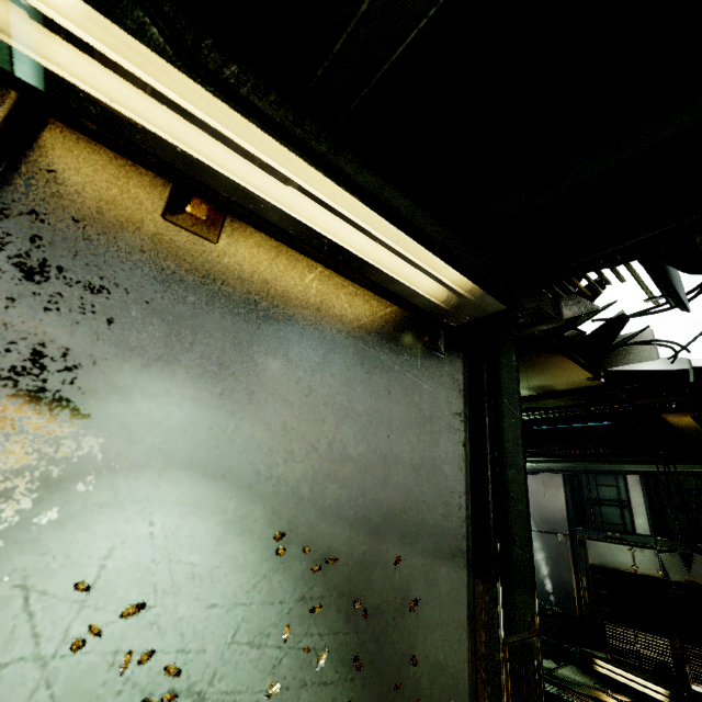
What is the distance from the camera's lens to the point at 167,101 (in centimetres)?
78

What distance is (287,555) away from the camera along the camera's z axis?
89 cm

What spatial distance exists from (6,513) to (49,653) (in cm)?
25

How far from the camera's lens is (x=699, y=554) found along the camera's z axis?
805cm

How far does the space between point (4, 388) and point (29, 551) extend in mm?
287

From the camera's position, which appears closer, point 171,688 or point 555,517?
point 171,688

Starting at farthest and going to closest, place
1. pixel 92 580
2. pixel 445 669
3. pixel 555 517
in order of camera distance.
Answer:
pixel 555 517, pixel 445 669, pixel 92 580

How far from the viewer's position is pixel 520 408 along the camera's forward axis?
1834 millimetres

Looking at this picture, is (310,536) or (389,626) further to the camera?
(389,626)

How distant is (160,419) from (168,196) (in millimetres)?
568

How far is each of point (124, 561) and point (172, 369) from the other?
39 centimetres

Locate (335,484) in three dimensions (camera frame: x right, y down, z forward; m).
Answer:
(-0.05, 0.39, 1.02)

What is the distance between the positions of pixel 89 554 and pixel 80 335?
423 millimetres

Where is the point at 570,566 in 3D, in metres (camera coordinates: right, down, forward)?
(6.18, 6.05, 9.86)

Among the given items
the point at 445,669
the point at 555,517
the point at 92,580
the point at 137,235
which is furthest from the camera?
the point at 555,517

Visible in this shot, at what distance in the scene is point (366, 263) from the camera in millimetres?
1250

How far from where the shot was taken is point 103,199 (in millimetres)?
811

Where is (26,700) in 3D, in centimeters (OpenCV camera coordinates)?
(-52, 56, 56)

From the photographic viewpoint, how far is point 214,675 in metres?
0.73

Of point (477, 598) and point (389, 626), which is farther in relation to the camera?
point (477, 598)

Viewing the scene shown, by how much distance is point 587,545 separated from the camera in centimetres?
972

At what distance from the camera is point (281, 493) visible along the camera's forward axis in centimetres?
91

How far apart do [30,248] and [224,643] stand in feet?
3.00
